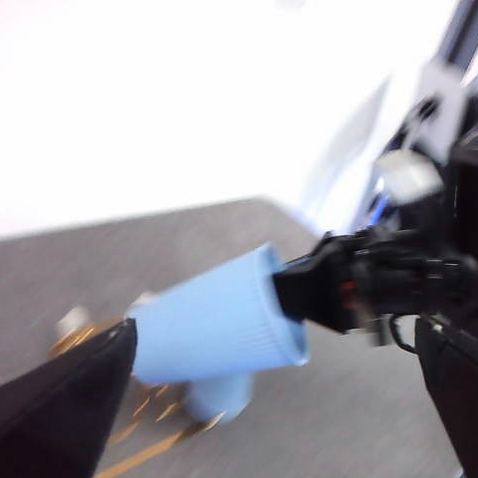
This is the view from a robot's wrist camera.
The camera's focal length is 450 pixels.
Operator: Does reaching the blue cup near (219, 324) mean moving the hand left or right?
Robot: left
Operator: How far off is the blue cup near (219, 324) from whoever took this picture?
Robot: roughly 34.2cm
